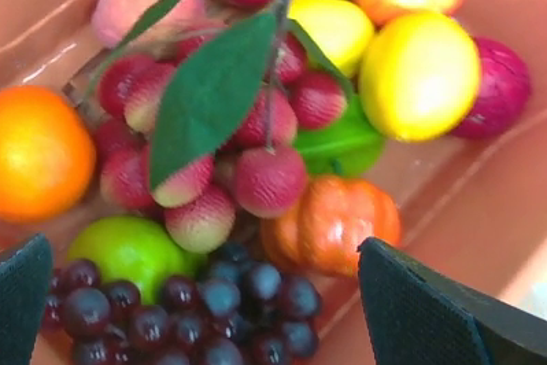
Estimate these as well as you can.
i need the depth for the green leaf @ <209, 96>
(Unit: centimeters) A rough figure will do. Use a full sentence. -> The depth of the green leaf @ <209, 96> is 23 centimeters.
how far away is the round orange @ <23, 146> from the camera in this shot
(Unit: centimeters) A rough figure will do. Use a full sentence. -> The round orange @ <23, 146> lies at roughly 27 centimeters from the camera.
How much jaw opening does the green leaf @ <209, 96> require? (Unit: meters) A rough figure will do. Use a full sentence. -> The span of the green leaf @ <209, 96> from edge to edge is 0.03 meters.
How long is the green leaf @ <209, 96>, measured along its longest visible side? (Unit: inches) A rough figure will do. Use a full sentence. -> The estimate for the length of the green leaf @ <209, 96> is 4 inches.
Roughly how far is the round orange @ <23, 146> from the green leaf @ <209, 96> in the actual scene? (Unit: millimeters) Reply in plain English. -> Straight-line distance, the round orange @ <23, 146> to the green leaf @ <209, 96>: 104 millimeters.
